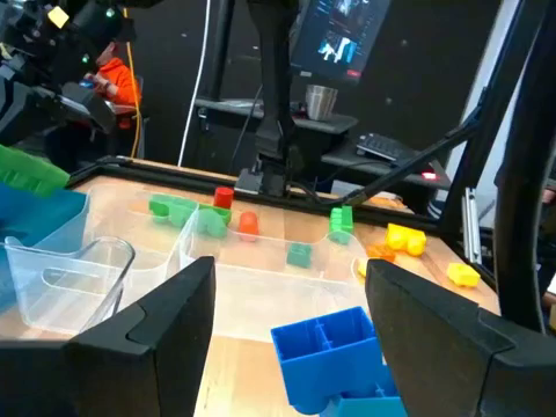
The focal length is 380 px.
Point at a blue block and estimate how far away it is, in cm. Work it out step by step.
Location: (329, 355)
Endpoints: (319, 317), (339, 394)
Size in the image = √((339 − 319)² + (394 − 317)²) = 80 px
Physical size ≈ 5.2 cm
Distance from the camera = focal length × physical size ÷ size in the image = 380 × 5.2 ÷ 80 = 24.7 cm
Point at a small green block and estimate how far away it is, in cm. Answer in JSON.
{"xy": [300, 250], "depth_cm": 53.9}
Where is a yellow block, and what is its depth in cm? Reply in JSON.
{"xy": [462, 276], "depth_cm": 56.5}
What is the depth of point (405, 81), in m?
2.348
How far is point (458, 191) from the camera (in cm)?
72.3
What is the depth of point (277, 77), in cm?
66.3
